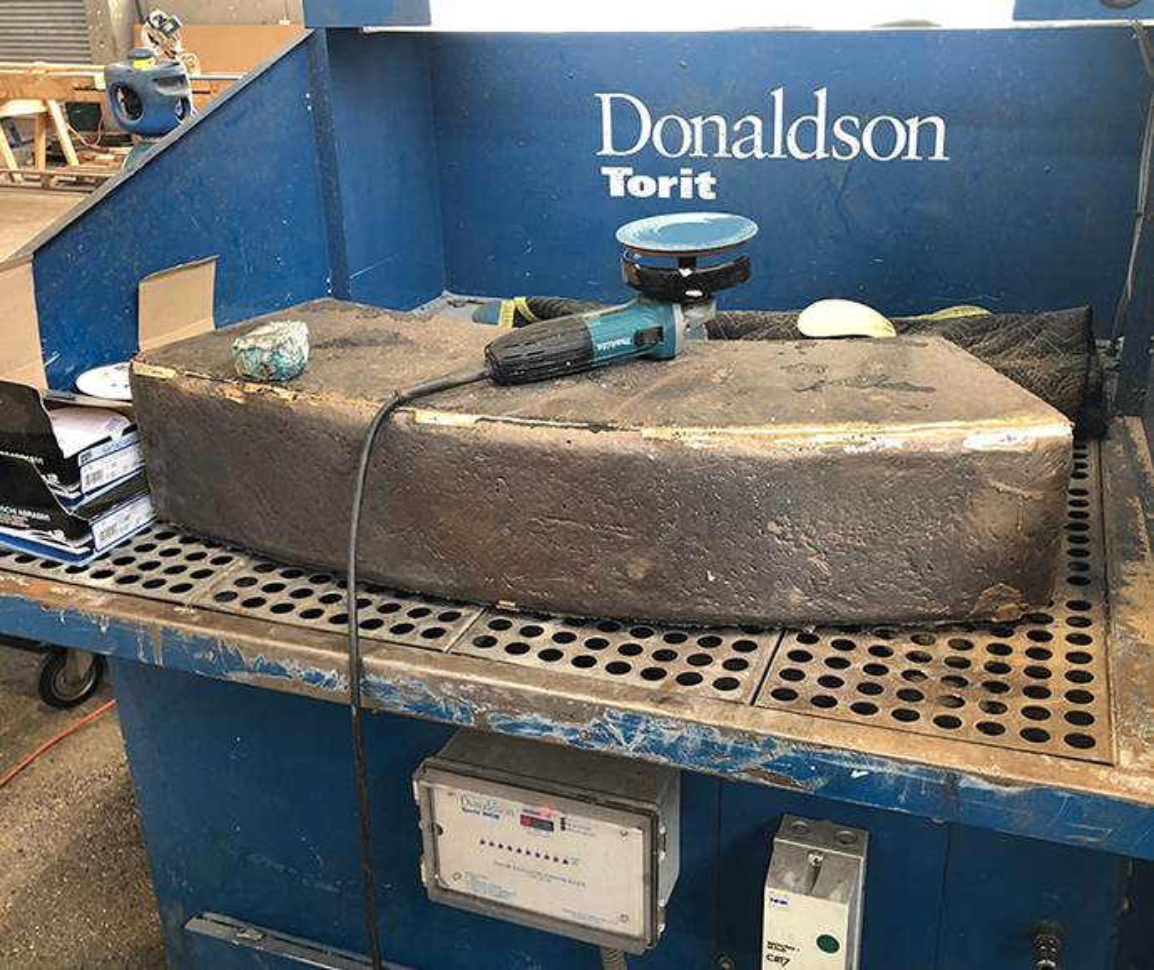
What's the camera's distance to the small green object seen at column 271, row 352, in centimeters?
148.1 centimeters

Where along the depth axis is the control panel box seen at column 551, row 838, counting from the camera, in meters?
1.498 meters

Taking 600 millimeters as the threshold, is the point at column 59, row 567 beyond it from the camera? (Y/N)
Y

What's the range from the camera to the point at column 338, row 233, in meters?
2.165 meters

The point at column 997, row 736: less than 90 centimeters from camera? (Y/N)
N

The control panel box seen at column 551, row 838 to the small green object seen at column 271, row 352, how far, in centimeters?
48.7 centimeters

